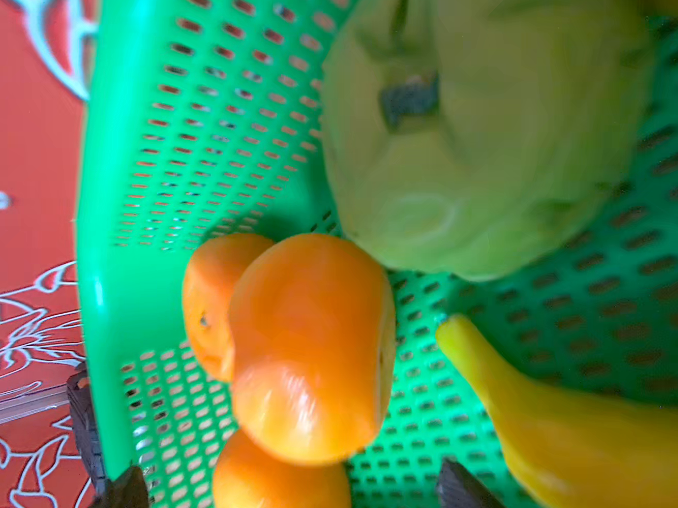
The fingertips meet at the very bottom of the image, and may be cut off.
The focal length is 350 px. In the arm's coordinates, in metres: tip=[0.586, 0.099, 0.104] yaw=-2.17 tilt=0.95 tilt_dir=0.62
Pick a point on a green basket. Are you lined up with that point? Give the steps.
Green basket: at (659, 313)
Spot straight below the gripper: (348, 447)
Offset right in the image ≈ 0.056 m
Offset up in the image ≈ 0.044 m
Image right, in the arm's axes = (cos(yaw), sin(yaw)) = (cos(-2.17), sin(-2.17)) = (-0.564, -0.826)
Image up, in the arm's axes = (-sin(yaw), cos(yaw)) = (0.826, -0.564)
Move = offset right · image right + offset up · image up = 0.056 · (-0.564, -0.826) + 0.044 · (0.826, -0.564) = (0.005, -0.071) m
New position = tip + move = (0.586, 0.099) + (0.005, -0.071) = (0.591, 0.028) m
Length of the move = √(0.005² + (-0.071)²) = 0.071 m
Lined up (within 0.02 m)? 0.071 ≥ 0.02, so no
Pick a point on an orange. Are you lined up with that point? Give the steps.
Orange: at (283, 505)
Spot straight below the gripper: (348, 447)
Offset right in the image ≈ -0.044 m
Offset up in the image ≈ -0.053 m
Image right, in the arm's axes = (cos(yaw), sin(yaw)) = (cos(-2.17), sin(-2.17)) = (-0.564, -0.826)
Image up, in the arm's axes = (-sin(yaw), cos(yaw)) = (0.826, -0.564)
Move = offset right · image right + offset up · image up = -0.044 · (-0.564, -0.826) + (-0.053) · (0.826, -0.564) = (-0.019, 0.066) m
New position = tip + move = (0.586, 0.099) + (-0.019, 0.066) = (0.567, 0.165) m
Length of the move = √((-0.019)² + 0.066²) = 0.069 m
Lined up (within 0.02 m)? 0.069 ≥ 0.02, so no
